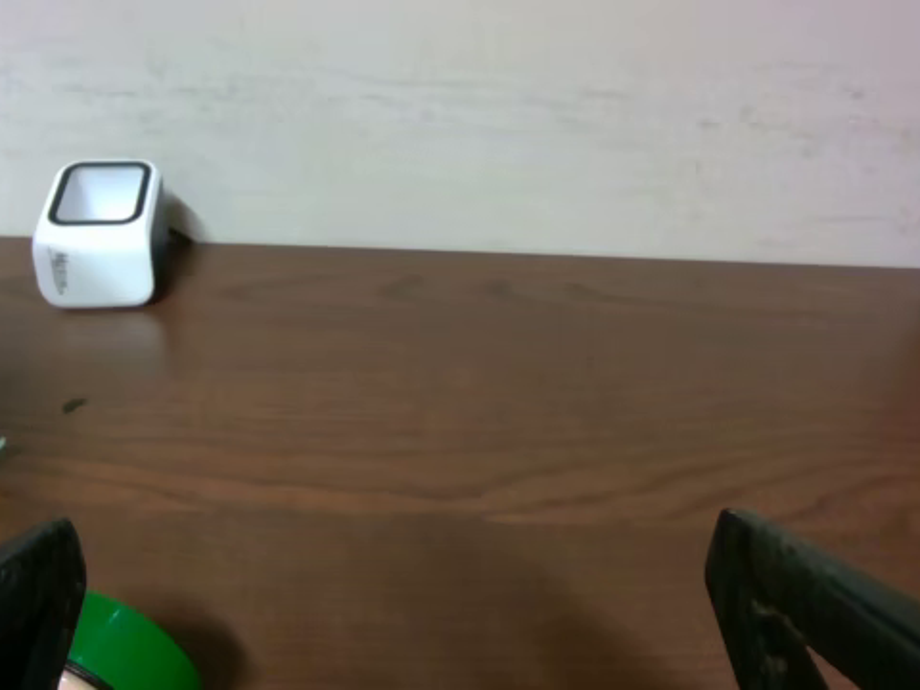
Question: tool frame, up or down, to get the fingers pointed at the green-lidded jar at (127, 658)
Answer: Down

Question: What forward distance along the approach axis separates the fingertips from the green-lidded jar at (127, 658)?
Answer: 60 millimetres

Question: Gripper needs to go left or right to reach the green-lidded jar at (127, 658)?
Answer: Left

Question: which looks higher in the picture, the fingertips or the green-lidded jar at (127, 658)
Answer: The fingertips

